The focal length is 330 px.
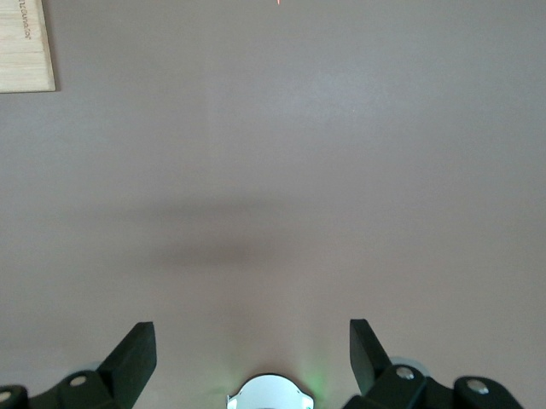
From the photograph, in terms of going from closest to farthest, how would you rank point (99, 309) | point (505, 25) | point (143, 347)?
point (143, 347) → point (505, 25) → point (99, 309)

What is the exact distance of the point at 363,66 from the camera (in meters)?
0.587

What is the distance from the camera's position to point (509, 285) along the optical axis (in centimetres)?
66.1

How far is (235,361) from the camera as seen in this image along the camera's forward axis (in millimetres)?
711

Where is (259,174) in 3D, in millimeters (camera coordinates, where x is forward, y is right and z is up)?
(629, -29, 60)

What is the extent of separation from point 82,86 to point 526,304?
3.182 ft

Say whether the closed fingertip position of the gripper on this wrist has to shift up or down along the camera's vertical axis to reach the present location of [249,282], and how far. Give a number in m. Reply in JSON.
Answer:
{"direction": "down", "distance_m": 0.097}

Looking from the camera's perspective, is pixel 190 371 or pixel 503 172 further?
pixel 190 371

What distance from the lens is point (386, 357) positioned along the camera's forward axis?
115mm

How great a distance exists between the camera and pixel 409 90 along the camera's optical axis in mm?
593

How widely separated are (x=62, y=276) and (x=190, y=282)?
26.9 centimetres

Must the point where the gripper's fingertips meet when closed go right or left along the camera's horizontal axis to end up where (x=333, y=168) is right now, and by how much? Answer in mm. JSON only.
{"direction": "right", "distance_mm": 122}

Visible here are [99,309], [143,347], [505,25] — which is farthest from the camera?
[99,309]

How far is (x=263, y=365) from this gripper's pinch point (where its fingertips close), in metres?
0.618

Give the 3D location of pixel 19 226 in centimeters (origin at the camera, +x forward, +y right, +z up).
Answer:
(66.0, -51.7, -4.1)

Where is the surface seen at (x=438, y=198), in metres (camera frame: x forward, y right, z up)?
(0.630, 0.314, 0.015)

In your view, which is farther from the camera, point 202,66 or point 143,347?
point 202,66

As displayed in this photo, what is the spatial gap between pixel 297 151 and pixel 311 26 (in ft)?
0.715

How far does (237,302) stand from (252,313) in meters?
0.037

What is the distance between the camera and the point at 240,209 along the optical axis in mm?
644

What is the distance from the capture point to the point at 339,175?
626mm

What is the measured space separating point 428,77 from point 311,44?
0.713 feet

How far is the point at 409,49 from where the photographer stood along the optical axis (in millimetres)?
579

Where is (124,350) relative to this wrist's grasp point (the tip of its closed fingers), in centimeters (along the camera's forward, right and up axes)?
(-4.1, -4.5, 0.5)

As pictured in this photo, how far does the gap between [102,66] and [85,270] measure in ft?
1.327

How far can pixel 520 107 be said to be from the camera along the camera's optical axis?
593 mm

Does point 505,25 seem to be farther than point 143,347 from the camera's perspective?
Yes
